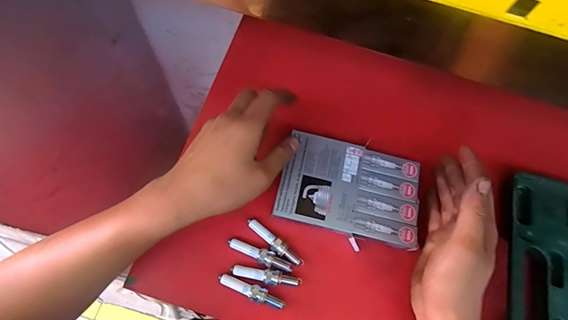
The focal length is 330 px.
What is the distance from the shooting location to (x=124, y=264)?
1.059ft

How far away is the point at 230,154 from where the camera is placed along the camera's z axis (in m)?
0.295

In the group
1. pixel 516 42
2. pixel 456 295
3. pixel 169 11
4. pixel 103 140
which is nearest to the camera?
pixel 456 295

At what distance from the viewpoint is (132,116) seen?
722mm

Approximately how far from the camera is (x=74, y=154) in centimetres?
59.0

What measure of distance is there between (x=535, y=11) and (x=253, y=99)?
225 millimetres

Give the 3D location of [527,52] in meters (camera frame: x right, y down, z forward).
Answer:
(0.300, -0.132, 0.411)

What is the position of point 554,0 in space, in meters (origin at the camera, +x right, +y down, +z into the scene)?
(0.122, -0.072, 0.150)

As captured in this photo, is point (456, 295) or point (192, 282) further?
point (192, 282)

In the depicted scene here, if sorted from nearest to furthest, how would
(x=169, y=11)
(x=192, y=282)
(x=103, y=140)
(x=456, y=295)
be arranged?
(x=456, y=295) → (x=192, y=282) → (x=169, y=11) → (x=103, y=140)

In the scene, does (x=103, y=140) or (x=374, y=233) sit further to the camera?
(x=103, y=140)

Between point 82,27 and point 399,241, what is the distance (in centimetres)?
52.9

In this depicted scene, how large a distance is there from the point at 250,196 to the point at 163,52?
1.765 feet

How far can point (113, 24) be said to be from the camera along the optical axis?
0.552 m

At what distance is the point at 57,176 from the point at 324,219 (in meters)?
0.464

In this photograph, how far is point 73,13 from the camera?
0.473 metres

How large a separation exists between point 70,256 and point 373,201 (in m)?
0.298

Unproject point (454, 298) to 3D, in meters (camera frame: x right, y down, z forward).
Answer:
(0.140, 0.113, 0.274)

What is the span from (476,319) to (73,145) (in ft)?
2.059

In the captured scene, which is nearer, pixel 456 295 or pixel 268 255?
pixel 456 295

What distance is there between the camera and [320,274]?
1.195 feet

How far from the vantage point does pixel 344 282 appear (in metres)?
0.368

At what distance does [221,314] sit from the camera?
334 millimetres
